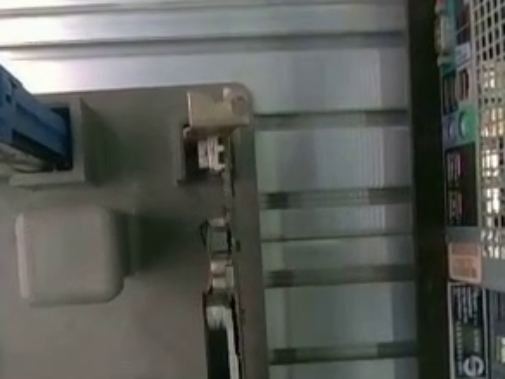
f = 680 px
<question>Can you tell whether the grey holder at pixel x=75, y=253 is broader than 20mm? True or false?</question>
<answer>true</answer>
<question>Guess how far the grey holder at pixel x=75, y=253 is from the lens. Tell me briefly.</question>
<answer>The distance between the lens and the grey holder at pixel x=75, y=253 is 196mm.</answer>
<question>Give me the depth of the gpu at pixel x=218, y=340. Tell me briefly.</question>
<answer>The gpu at pixel x=218, y=340 is at a depth of 265mm.</answer>
